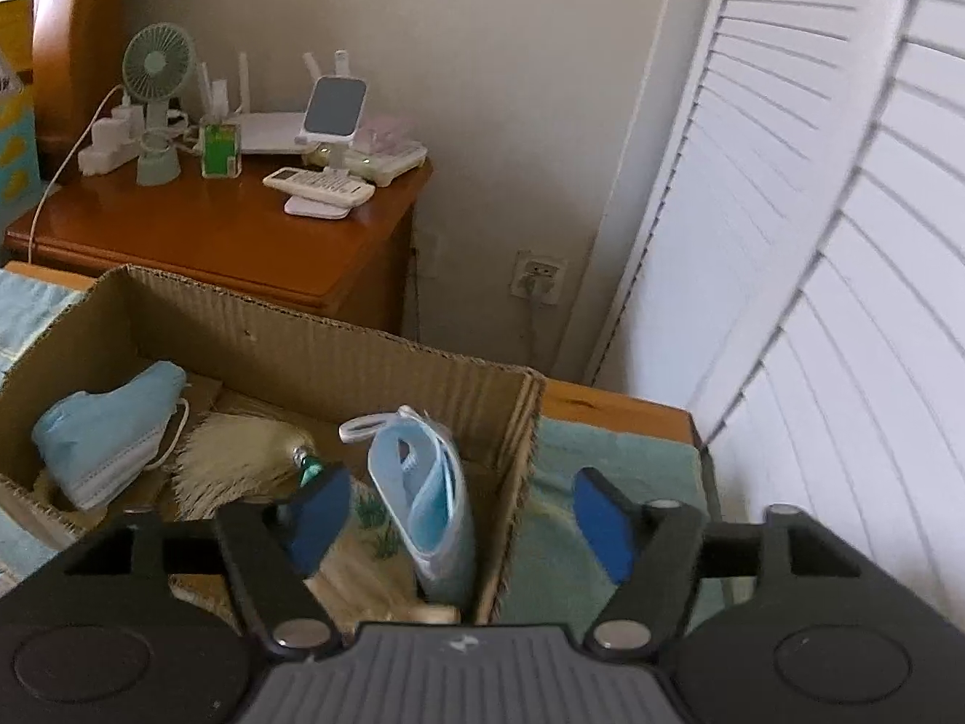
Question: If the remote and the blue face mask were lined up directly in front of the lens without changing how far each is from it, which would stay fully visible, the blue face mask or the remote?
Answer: the blue face mask

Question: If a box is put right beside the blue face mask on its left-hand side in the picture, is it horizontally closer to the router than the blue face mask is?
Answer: yes

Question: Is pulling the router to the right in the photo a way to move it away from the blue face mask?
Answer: no

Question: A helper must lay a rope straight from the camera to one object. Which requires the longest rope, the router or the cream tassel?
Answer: the router

